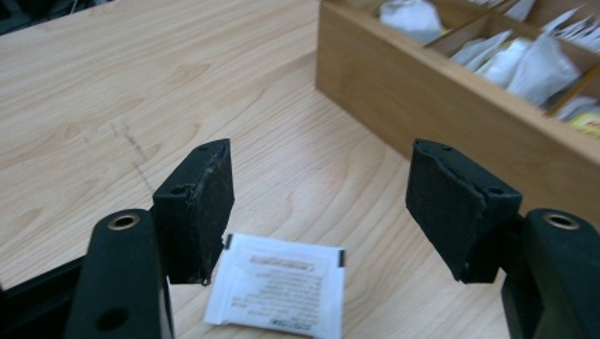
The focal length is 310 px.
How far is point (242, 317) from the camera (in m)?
0.16
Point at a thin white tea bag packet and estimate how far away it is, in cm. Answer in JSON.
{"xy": [278, 290], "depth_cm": 16.4}
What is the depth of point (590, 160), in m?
0.12
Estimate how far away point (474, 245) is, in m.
0.07
